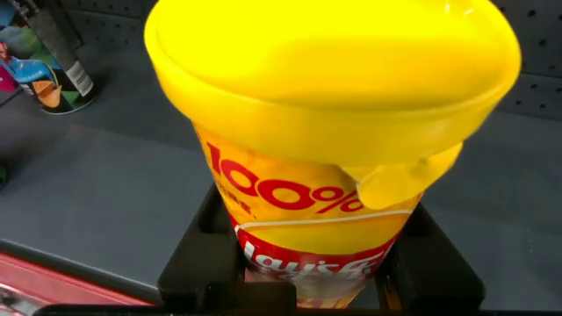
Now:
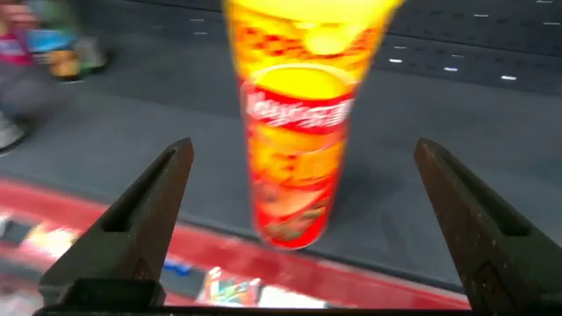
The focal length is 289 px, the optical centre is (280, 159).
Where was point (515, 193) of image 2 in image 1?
out of view
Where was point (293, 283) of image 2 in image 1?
out of view
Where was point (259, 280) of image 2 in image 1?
out of view
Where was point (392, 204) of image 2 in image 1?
hidden
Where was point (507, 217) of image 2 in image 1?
on the gripper
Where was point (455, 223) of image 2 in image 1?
on the gripper
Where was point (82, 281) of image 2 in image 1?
on the gripper
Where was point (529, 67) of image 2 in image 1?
out of view
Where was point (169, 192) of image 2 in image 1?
on the gripper
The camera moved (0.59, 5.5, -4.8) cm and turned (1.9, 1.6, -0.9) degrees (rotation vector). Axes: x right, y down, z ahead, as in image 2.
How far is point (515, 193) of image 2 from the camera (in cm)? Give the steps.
In image 1: out of view, so can't triangulate
Estimated depth ≈ 29.2 cm
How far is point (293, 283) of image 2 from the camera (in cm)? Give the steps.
In image 1: out of view, so can't triangulate
Estimated depth ≈ 24.1 cm
